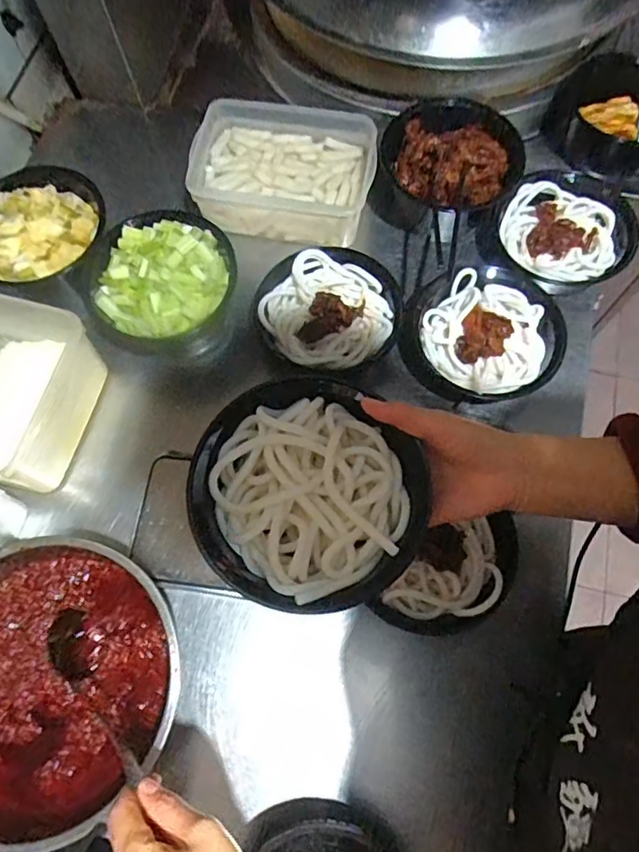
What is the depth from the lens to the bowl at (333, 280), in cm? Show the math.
Opposite edges: (252, 309), (401, 309)
Actual size across the line of sight ≈ 17.8 cm
Size in the image = 401 - 252 = 149 px
Focal length ≈ 530 px
Depth = focal length × actual size / size in the image = 530 × 17.8 / 149 = 63.3 cm
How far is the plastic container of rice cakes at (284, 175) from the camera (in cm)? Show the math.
Opposite edges: (186, 172), (375, 172)
Actual size across the line of sight ≈ 24.8 cm
Size in the image = 375 - 186 = 189 px
Depth = focal length × actual size / size in the image = 530 × 24.8 / 189 = 69.5 cm
